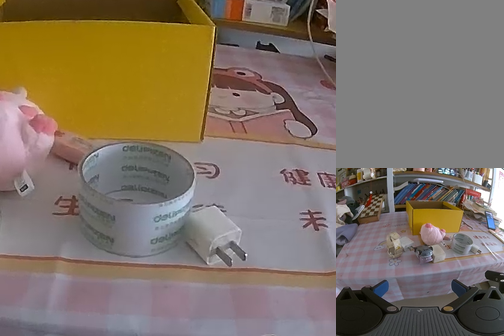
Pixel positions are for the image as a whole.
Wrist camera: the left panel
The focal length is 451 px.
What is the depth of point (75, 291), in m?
0.282
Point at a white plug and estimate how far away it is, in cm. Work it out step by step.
Pixel: (215, 237)
Edge pixels: (198, 255), (233, 221)
Span in pixels = √((233 − 198)² + (255 − 221)²) = 49 px
Actual span ≈ 3.3 cm
Distance = focal length × actual span ÷ span in pixels = 451 × 3.3 ÷ 49 = 30.4 cm
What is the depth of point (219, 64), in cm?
60.8
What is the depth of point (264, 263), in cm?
30.2
